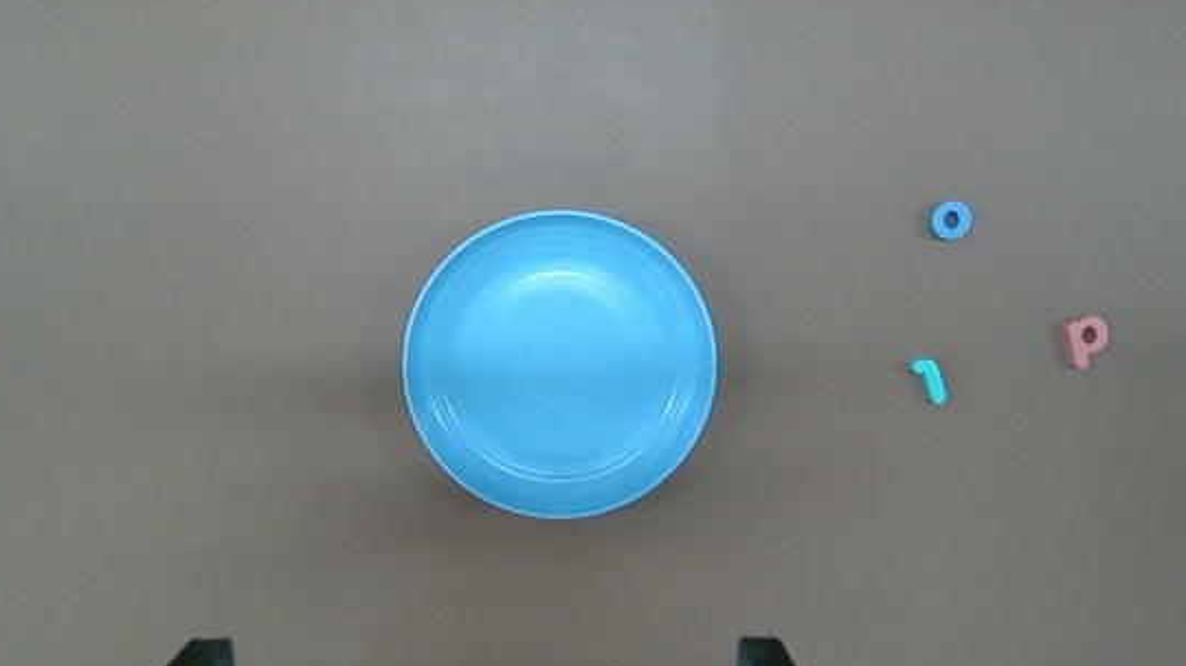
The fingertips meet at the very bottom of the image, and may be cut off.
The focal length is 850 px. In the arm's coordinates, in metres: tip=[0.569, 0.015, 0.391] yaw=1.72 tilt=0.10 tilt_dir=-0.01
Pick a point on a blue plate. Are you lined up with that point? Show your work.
Blue plate: pixel (558, 341)
Going straight down, the gripper lands at: (535, 320)
Gap right in the picture ≈ 0.014 m
Gap up in the picture ≈ -0.014 m
Picture right, in the arm's axes = (cos(yaw), sin(yaw)) = (cos(1.72), sin(1.72)) = (-0.149, 0.989)
Picture up, in the arm's axes = (-sin(yaw), cos(yaw)) = (-0.989, -0.149)
Move = gap right × picture right + gap up × picture up = 0.014 × (-0.149, 0.989) + (-0.014) × (-0.989, -0.149) = (0.012, 0.016) m
New position = tip + move = (0.569, 0.015) + (0.012, 0.016) = (0.581, 0.031) m
Length of the move = √(0.012² + 0.016²) = 0.02000 m
Lined up (within 0.02 m)? 0.02000 ≥ 0.02, so no
